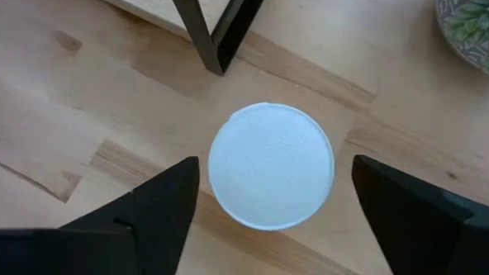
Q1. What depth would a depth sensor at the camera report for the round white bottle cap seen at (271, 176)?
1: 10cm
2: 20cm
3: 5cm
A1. 1

